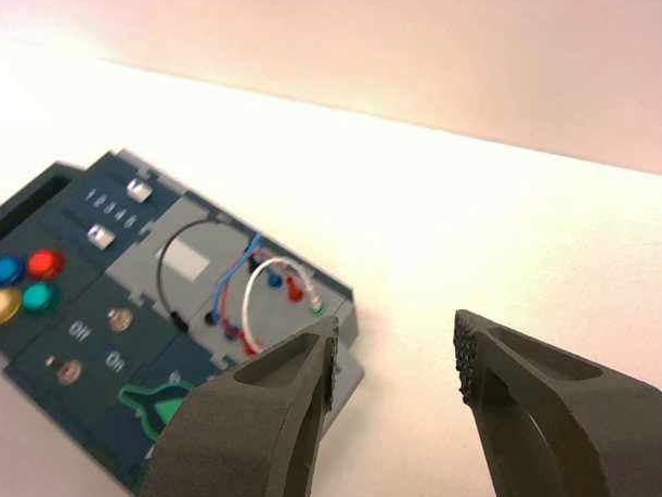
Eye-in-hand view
distance from the surface at (566, 466) to the surface at (284, 435)	5 cm
the surface at (653, 136) distance from viewpoint	48 cm
how much farther the surface at (48, 194) is than the surface at (566, 466)	43 cm
the surface at (313, 87) depth from viewpoint	59 cm
the surface at (215, 94) distance from viewpoint	64 cm
the surface at (284, 435) camera depth	8 cm
the surface at (308, 374) depth value	10 cm
measured distance the surface at (313, 87) to the surface at (48, 194)	32 cm
